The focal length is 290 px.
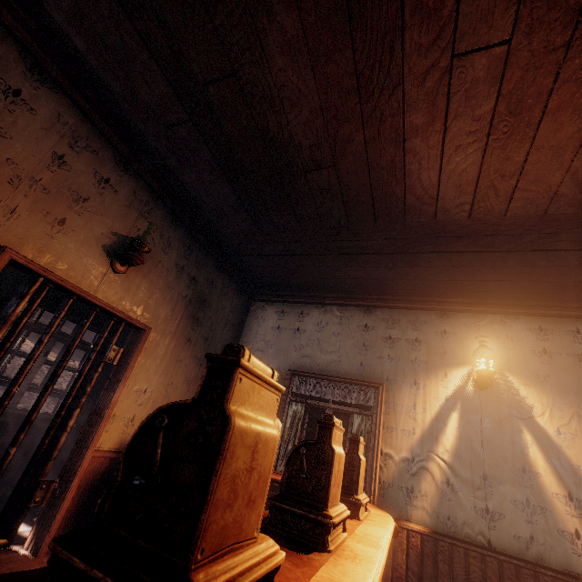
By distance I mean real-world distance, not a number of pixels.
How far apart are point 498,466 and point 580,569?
3.26 feet

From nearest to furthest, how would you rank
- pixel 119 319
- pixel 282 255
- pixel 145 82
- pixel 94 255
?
pixel 145 82 → pixel 94 255 → pixel 119 319 → pixel 282 255

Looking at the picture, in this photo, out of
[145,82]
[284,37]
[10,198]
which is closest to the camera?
[284,37]

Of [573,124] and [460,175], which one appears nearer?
[573,124]

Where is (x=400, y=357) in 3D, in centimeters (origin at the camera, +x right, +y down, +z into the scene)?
(170, 104, 452)

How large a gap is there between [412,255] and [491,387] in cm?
208

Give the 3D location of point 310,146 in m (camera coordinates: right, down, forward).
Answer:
(0.19, -1.42, 2.86)

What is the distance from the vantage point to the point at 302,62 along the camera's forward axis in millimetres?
2244

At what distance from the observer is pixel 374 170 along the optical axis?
2.93 meters

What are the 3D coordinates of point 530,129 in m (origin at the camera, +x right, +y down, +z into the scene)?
(1.89, -1.28, 2.30)

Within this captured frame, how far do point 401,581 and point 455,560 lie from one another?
25.3 inches

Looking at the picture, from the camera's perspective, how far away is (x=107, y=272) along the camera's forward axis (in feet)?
10.4

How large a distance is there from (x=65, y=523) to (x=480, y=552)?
432cm

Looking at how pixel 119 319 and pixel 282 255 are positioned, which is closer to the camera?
pixel 119 319

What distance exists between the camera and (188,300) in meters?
4.33

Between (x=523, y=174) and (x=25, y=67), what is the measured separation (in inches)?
174

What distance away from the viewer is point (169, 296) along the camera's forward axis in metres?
3.99

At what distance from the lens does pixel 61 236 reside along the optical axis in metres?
2.75

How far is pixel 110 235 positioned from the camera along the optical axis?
10.5 ft

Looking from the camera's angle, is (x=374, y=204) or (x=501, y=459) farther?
(x=501, y=459)

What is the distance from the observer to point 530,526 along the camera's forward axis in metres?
3.19

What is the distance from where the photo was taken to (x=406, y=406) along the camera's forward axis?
416 cm

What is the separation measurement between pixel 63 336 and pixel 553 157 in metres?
6.44
